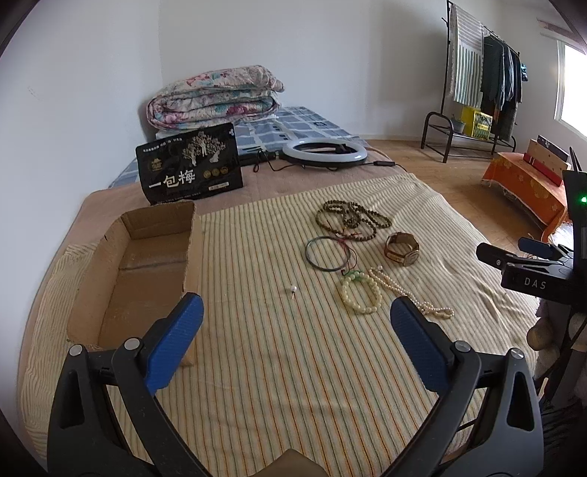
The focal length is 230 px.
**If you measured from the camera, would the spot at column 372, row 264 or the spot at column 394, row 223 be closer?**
It's the spot at column 372, row 264.

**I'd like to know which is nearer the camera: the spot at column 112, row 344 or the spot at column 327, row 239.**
The closer one is the spot at column 112, row 344.

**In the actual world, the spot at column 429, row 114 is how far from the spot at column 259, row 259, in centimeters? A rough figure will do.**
Estimated: 198 centimetres.

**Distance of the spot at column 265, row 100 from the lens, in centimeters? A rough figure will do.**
The depth is 107 centimetres.

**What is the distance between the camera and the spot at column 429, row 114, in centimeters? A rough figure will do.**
It's roughly 149 centimetres from the lens.

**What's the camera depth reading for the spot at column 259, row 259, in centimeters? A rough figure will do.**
Somewhere near 34 centimetres.

